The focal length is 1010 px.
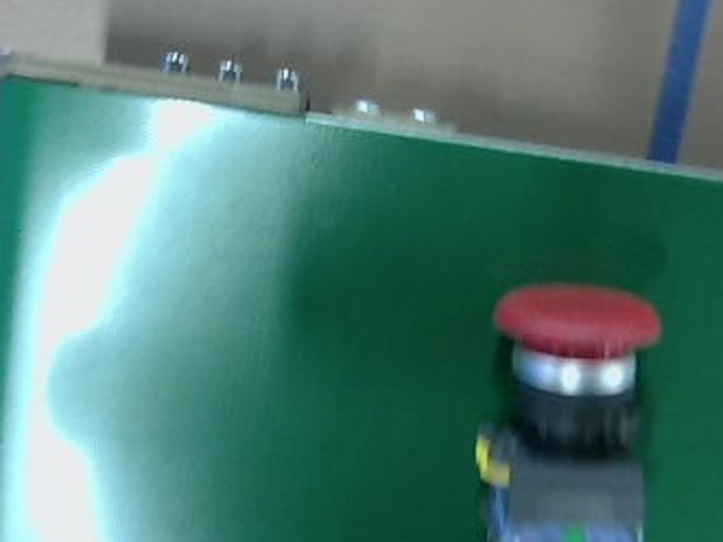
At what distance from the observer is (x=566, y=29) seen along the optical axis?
1.050 feet

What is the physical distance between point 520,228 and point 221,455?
0.099 meters

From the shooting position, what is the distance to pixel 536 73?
32.2 cm

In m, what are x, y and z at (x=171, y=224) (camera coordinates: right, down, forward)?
(-0.049, -0.012, 0.260)

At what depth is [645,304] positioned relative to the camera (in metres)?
0.263

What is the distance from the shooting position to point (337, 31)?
0.320 m

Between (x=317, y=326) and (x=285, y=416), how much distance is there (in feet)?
0.084

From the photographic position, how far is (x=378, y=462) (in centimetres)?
27.1

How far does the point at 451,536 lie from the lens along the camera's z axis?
27.4cm

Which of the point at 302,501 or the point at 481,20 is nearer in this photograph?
the point at 302,501

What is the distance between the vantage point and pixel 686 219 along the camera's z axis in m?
0.262

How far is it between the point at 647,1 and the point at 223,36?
135 mm

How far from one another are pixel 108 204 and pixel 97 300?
0.025 meters

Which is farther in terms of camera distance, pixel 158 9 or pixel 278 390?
pixel 158 9

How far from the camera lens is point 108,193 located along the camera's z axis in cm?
25.8

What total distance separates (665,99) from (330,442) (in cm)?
15.5

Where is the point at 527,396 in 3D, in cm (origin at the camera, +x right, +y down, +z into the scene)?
(4.3, 3.2, 26.1)

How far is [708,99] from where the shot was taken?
1.061 feet

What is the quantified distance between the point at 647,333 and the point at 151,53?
0.175m

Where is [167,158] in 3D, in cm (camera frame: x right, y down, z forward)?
(-4.9, -2.9, 25.7)

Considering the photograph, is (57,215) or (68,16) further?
(68,16)
